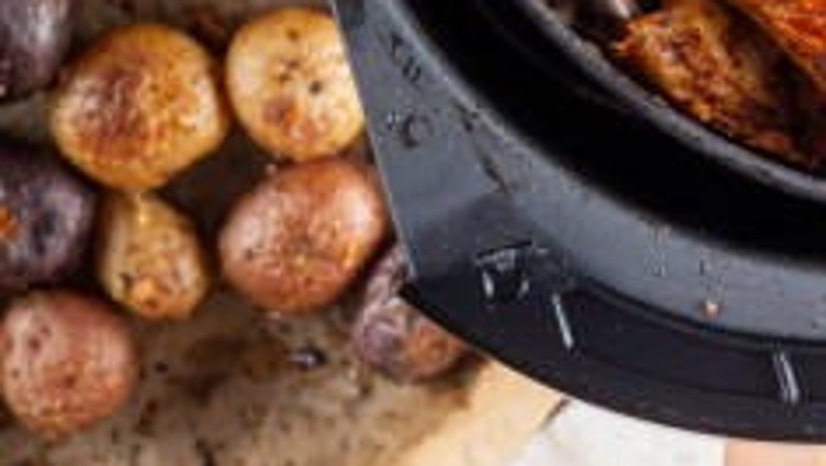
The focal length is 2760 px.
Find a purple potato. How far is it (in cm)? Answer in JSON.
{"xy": [400, 327], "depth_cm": 66.8}
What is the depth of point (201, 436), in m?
0.70
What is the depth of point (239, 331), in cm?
70.6
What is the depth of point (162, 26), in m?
0.70
